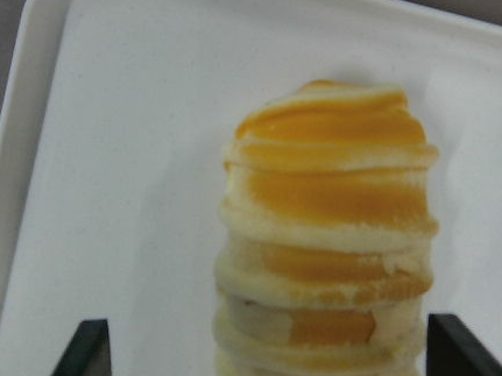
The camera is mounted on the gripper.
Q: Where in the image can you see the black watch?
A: not in this picture
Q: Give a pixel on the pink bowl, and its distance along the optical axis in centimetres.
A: not in this picture
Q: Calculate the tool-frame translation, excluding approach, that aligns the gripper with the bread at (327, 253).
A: right 1.6 centimetres, up 2.7 centimetres
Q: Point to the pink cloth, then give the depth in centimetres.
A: pink cloth not visible
